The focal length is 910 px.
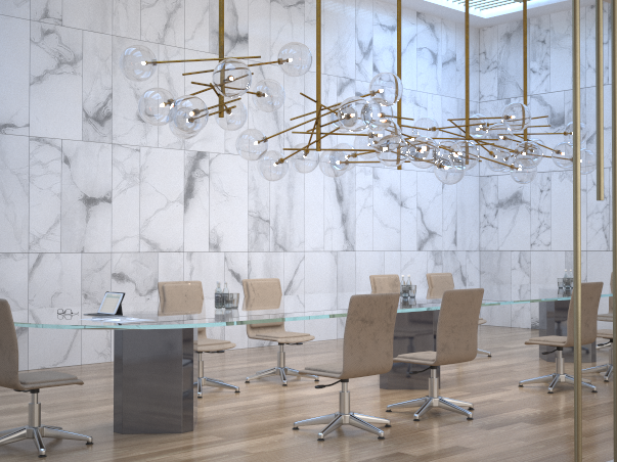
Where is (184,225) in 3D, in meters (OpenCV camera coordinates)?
(-1.51, -0.07, 11.13)

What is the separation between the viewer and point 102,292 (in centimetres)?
1036

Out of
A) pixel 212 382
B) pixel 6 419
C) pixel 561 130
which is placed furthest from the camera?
pixel 561 130

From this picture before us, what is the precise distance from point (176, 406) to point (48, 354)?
12.9ft

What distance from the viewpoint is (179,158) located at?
1109 cm

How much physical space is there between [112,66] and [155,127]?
866 millimetres

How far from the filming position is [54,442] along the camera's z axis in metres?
6.16

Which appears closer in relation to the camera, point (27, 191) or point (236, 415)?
point (236, 415)

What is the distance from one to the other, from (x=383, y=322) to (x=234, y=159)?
5.73 m

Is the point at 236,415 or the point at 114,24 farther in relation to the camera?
the point at 114,24

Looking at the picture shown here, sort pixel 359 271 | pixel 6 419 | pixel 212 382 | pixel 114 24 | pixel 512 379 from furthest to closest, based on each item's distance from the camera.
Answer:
pixel 359 271 → pixel 114 24 → pixel 512 379 → pixel 212 382 → pixel 6 419

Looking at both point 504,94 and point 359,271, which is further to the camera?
point 504,94

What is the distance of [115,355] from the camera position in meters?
6.48

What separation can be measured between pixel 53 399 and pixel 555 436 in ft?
13.9

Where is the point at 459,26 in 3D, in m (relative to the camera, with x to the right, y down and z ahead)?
(2.50, -3.38, 14.90)

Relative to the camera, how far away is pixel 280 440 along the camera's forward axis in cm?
619

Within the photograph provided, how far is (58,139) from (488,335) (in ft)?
22.4

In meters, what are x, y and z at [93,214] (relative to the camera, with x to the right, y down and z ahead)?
(-2.42, -0.19, 10.29)

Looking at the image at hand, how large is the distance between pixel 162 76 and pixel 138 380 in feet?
17.7

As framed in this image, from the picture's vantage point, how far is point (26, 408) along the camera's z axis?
745cm

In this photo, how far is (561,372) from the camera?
8390mm

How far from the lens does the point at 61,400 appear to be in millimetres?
7841

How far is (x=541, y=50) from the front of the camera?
47.1ft
